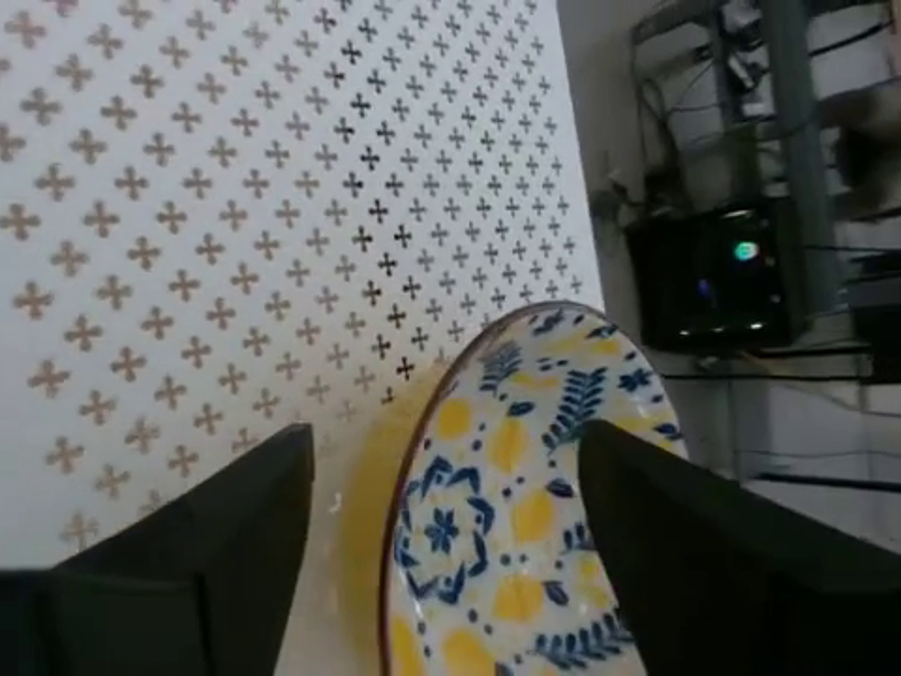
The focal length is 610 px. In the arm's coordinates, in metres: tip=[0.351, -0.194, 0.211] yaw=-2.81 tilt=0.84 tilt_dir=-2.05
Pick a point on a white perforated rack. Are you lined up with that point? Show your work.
White perforated rack: pixel (248, 245)
Spot straight below the gripper: (257, 446)
Gap right in the picture ≈ -0.008 m
Gap up in the picture ≈ 0.054 m
Picture right, in the arm's axes = (cos(yaw), sin(yaw)) = (cos(-2.81), sin(-2.81)) = (-0.946, -0.326)
Picture up, in the arm's axes = (-sin(yaw), cos(yaw)) = (0.326, -0.946)
Move = gap right × picture right + gap up × picture up = -0.008 × (-0.946, -0.326) + 0.054 × (0.326, -0.946) = (0.025, -0.048) m
New position = tip + move = (0.351, -0.194) + (0.025, -0.048) = (0.376, -0.242) m
Distance to move = √(0.025² + (-0.048)²) = 0.054 m
Lined up (within 0.02 m)? 0.054 ≥ 0.02, so no
